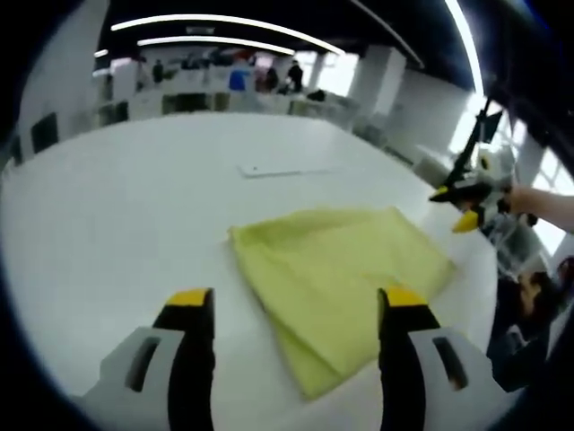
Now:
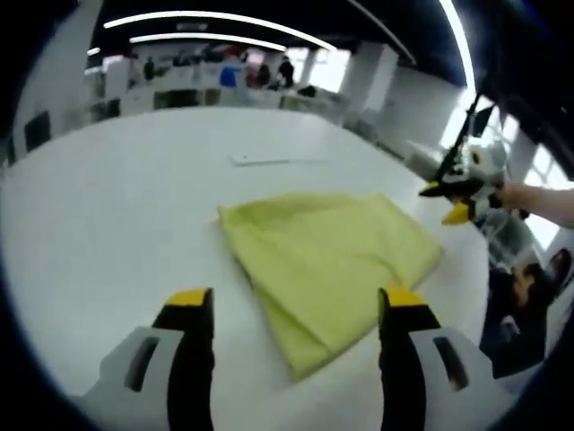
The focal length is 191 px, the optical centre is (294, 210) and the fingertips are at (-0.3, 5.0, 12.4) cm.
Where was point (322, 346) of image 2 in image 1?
[332, 370]
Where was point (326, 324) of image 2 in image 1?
[338, 348]
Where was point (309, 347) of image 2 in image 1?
[320, 371]
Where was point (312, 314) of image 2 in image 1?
[324, 340]
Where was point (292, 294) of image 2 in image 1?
[305, 319]
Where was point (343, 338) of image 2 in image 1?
[352, 361]
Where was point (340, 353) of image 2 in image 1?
[349, 376]
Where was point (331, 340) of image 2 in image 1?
[341, 364]
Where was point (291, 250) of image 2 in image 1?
[304, 272]
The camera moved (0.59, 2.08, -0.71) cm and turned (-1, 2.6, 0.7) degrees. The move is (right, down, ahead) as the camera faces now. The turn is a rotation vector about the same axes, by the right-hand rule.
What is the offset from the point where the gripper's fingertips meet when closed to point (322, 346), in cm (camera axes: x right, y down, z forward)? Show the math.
Same point in image 1: (332, 370)
Lens distortion: too large to triangulate
Estimated depth ≈ 13.5 cm
Right of the camera ≈ 2.4 cm
Down from the camera ≈ 11.9 cm
Offset = (right, down, depth) − fingertips = (2.4, 11.9, 13.5) − (-0.3, 5.0, 12.4) = (2.7, 6.9, 1.1) cm
Between the fingers? no
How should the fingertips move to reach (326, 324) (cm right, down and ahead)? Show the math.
Same point in image 1: (338, 348)
Lens distortion: too large to triangulate
Estimated depth ≈ 15.3 cm
Right of the camera ≈ 3.0 cm
Down from the camera ≈ 10.6 cm
Offset = (right, down, depth) − fingertips = (3.0, 10.6, 15.3) − (-0.3, 5.0, 12.4) = (3.3, 5.6, 2.9) cm
Between the fingers? no
